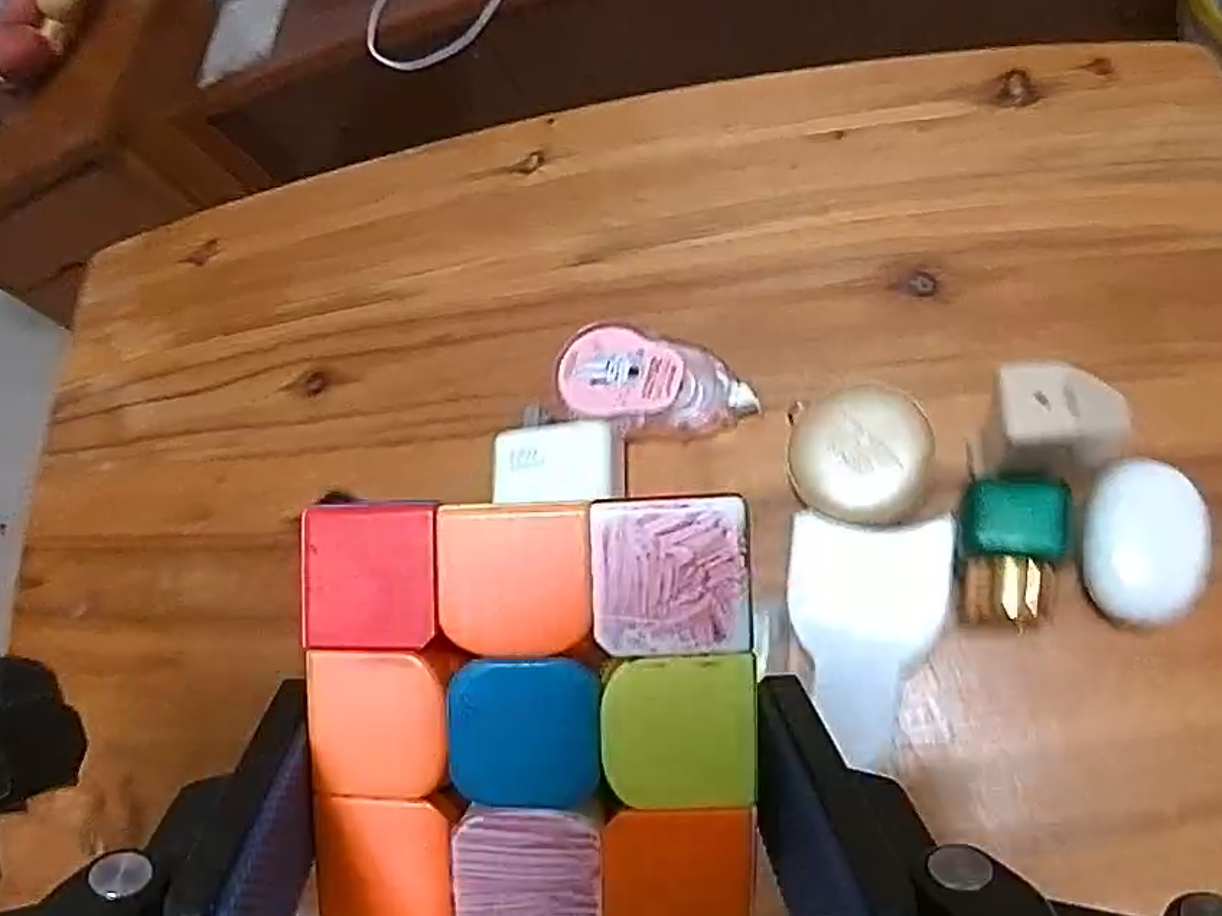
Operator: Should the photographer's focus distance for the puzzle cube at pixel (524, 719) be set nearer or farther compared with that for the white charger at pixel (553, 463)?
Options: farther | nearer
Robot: nearer
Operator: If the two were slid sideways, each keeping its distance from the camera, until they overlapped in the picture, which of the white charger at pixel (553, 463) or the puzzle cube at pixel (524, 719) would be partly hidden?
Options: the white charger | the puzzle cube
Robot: the white charger
